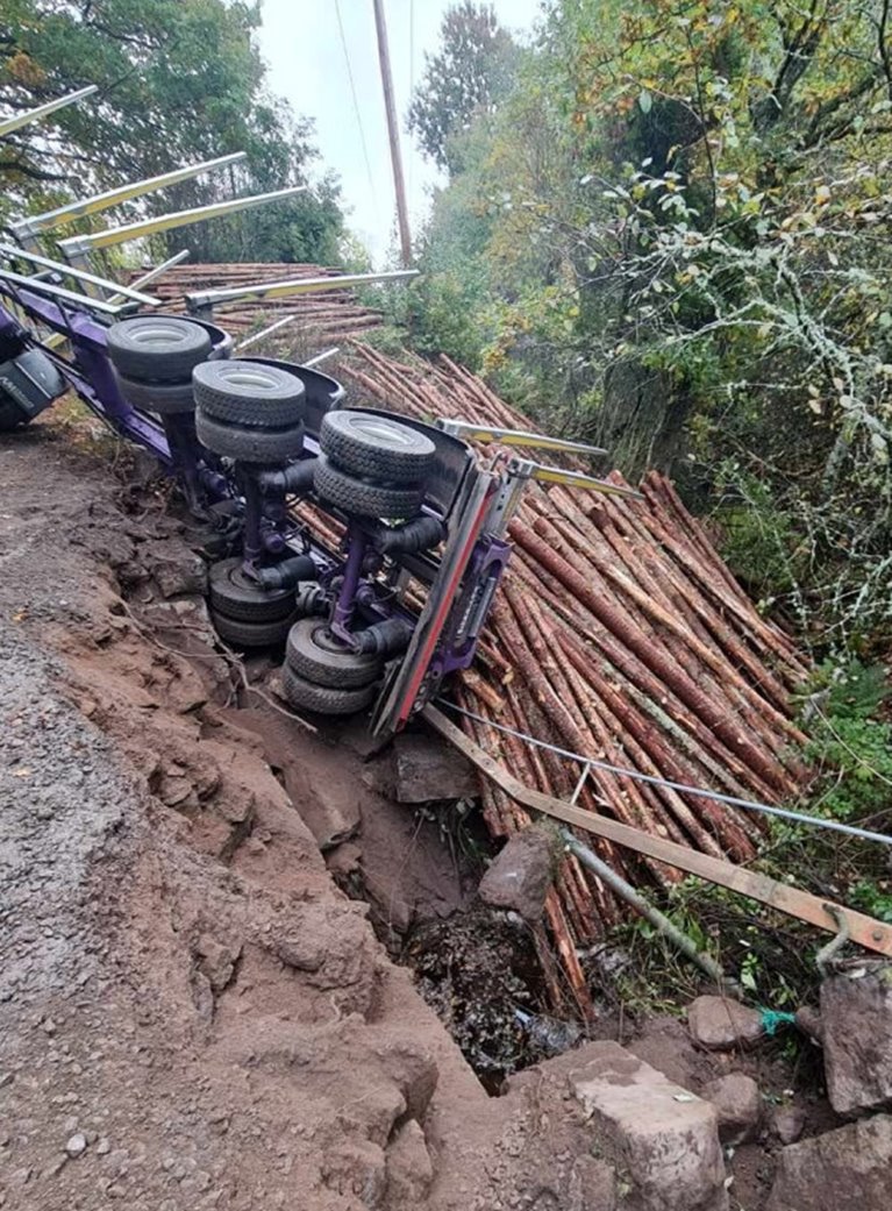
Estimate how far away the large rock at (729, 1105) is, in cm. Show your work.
Edge pixels: (724, 1075), (751, 1139)
Actual size ≈ 25.9 cm
Size in pixels = √((751 − 724)² + (1139 − 1075)²) = 69 px
Focal length ≈ 630 px
Distance from the camera = focal length × actual size / size in pixels = 630 × 25.9 / 69 = 236.5 cm
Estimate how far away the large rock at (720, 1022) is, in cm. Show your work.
Edge pixels: (687, 1022), (761, 1023)
Actual size ≈ 32.3 cm
Size in pixels = √((761 − 687)² + (1023 − 1022)²) = 74 px
Distance from the camera = focal length × actual size / size in pixels = 630 × 32.3 / 74 = 275.0 cm
